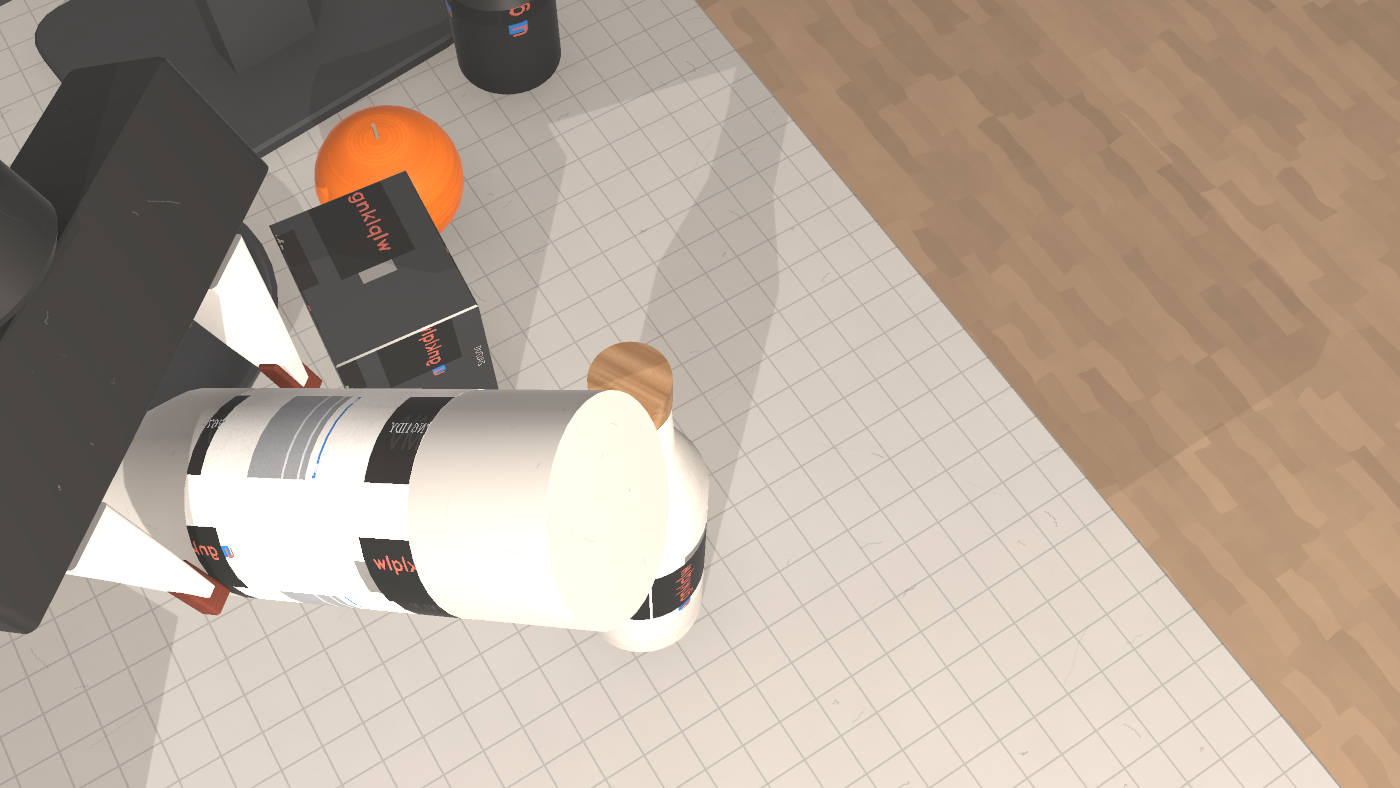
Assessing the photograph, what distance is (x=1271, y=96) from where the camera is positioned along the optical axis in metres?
1.64

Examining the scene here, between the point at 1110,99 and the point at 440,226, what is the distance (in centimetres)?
111.8

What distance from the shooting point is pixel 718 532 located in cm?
70.4

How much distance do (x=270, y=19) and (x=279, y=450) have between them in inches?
20.60

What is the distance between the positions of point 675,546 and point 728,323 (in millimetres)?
226

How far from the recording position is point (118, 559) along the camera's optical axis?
0.34 meters

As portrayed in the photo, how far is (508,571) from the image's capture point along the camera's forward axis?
1.068 ft

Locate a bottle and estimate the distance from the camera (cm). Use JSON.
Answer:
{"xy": [409, 498], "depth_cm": 33.5}

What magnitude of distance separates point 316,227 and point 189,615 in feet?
0.67

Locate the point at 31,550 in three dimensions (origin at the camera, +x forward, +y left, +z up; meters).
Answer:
(0.309, 0.149, -0.035)

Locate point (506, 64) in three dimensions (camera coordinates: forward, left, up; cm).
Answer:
(79.8, 11.2, 19.0)

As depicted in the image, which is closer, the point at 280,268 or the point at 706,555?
the point at 706,555

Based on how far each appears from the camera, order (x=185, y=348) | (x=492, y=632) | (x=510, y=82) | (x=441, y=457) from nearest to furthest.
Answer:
1. (x=441, y=457)
2. (x=492, y=632)
3. (x=185, y=348)
4. (x=510, y=82)

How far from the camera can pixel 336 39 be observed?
833 mm

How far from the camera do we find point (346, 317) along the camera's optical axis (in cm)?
61.4

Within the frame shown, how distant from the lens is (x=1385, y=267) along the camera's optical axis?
1536 mm

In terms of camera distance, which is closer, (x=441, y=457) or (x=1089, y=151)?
(x=441, y=457)

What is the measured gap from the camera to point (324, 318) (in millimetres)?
613
